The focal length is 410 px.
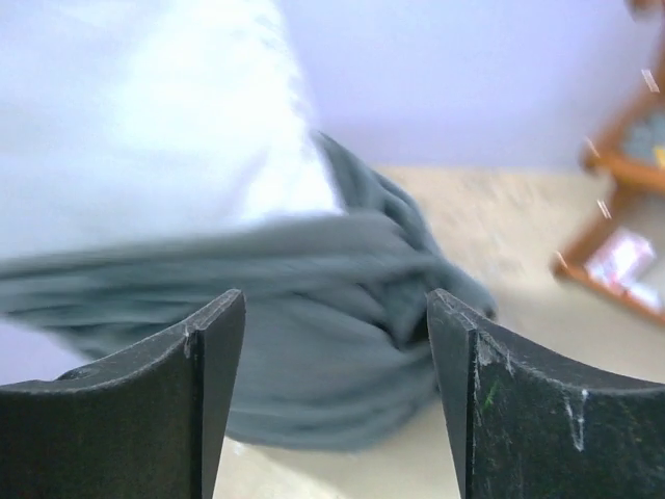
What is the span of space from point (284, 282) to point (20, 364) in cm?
61.6

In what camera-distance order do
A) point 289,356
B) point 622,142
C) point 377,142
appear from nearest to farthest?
1. point 289,356
2. point 622,142
3. point 377,142

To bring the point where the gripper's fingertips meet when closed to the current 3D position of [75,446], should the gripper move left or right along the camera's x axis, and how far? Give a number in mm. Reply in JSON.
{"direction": "left", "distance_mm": 37}

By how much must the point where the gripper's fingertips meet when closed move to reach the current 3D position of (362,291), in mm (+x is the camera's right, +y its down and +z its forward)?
(16, 8, 118)

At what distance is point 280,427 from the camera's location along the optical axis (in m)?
0.332

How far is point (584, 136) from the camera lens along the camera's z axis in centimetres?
54.5

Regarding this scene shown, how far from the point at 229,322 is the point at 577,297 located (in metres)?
0.459

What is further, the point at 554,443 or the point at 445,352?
the point at 445,352

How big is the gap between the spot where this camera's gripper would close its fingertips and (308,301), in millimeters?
103

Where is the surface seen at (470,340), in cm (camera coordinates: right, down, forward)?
(3.3, 2.2, 10.3)

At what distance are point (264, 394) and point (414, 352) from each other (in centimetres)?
11.4

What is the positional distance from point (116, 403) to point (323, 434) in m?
0.313

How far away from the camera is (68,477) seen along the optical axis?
5.8 cm

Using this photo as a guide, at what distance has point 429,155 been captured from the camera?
692 millimetres

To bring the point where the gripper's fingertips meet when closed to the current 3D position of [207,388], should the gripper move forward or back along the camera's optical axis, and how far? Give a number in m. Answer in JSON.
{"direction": "back", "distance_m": 0.043}

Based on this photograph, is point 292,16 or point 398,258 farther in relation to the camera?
point 292,16

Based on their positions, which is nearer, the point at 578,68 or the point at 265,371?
the point at 265,371

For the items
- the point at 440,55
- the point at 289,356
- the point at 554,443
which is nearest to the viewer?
the point at 554,443

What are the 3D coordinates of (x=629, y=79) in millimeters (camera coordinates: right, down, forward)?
(336, -203, 467)

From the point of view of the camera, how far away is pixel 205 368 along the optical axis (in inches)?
4.17

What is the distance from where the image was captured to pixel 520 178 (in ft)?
1.986

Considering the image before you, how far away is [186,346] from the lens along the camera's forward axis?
0.094m

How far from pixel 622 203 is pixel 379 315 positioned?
1.290 feet

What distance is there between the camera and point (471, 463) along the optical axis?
0.103 metres

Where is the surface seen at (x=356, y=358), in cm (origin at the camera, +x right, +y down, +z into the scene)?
(1.2, 7.1, 28.2)

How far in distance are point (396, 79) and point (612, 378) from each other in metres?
0.604

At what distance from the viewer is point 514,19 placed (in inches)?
18.49
